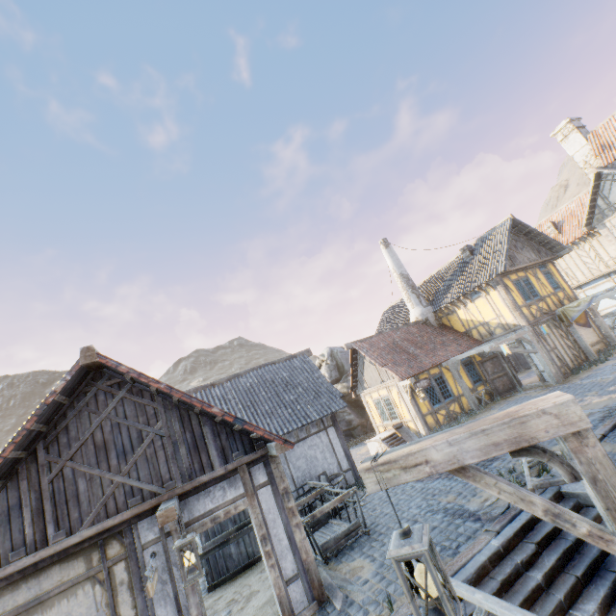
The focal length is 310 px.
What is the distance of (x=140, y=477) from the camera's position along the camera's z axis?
571 cm

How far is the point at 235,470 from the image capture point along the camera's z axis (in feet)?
21.2

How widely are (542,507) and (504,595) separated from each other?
484 cm

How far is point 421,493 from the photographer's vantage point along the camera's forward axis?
9.16 m

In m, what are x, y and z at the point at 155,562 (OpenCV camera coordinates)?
(-2.72, 4.55, 5.50)

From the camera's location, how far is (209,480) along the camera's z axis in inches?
245

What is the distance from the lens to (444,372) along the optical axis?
16562mm

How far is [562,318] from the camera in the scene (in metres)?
16.6

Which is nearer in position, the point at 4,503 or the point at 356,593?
the point at 4,503

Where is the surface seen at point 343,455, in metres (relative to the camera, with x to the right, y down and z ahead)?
(1.44, 6.07, 12.66)

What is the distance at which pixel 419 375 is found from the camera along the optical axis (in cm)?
1594

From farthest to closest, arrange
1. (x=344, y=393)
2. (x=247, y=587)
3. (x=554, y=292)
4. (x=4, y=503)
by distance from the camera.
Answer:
(x=344, y=393)
(x=554, y=292)
(x=247, y=587)
(x=4, y=503)

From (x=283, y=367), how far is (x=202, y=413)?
830 centimetres

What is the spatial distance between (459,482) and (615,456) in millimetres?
3591

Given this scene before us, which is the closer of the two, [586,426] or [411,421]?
[586,426]

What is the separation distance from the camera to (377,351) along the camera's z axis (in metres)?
17.1

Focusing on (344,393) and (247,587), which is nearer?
(247,587)

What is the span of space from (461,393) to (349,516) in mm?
9847

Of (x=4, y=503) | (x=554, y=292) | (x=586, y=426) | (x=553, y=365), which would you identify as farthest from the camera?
(x=554, y=292)

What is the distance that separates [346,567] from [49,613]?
5481 mm

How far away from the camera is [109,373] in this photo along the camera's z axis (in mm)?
6195

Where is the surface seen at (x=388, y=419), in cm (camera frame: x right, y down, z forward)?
(441, 610, 1691)

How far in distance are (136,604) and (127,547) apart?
875 millimetres
